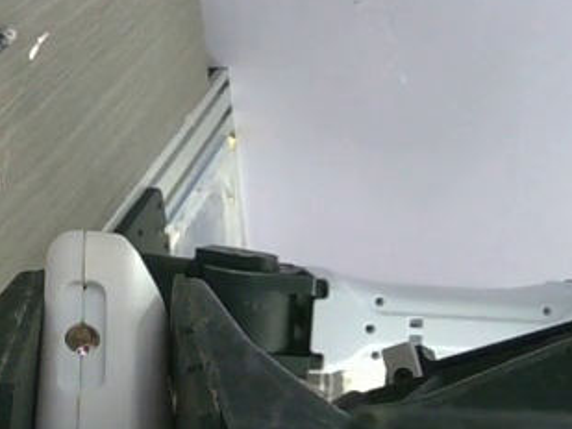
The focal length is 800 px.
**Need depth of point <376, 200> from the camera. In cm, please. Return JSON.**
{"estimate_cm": 85.0}

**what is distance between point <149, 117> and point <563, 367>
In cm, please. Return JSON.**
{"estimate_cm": 48.7}

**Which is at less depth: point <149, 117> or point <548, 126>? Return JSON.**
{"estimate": "point <149, 117>"}

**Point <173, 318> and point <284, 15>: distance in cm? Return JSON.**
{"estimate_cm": 67.2}

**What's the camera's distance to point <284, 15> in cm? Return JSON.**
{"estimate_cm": 75.7}

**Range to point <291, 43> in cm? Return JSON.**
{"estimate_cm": 77.3}

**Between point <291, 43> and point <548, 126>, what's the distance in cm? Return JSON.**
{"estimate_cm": 24.0}

